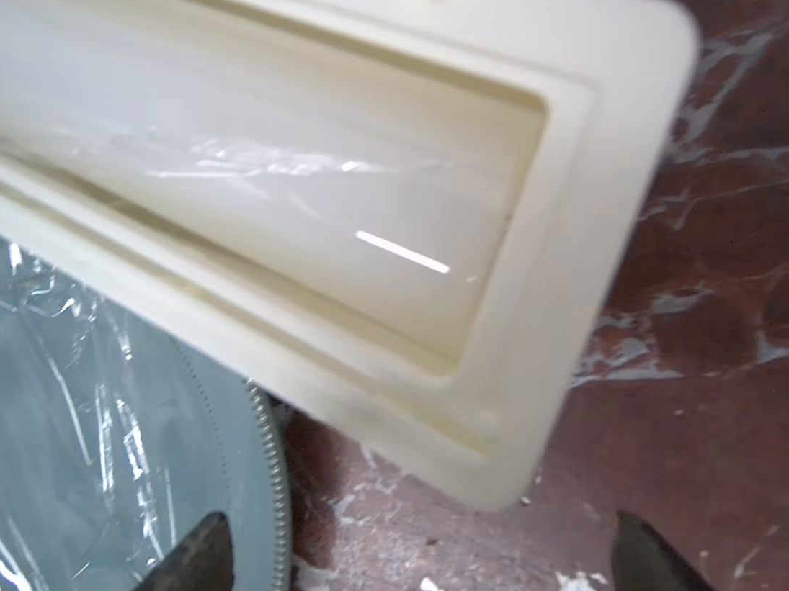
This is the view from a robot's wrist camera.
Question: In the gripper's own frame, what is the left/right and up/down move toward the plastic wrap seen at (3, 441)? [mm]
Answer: 184 millimetres left, then 75 millimetres down.

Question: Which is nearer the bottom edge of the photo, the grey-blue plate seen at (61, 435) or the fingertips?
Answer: The fingertips.

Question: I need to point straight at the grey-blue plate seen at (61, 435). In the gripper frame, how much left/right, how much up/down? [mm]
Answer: 152 millimetres left, then 67 millimetres down.

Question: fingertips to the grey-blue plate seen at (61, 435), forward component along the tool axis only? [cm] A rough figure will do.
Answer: 9 centimetres.

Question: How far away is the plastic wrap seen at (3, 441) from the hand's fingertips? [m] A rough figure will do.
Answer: 0.22 metres.

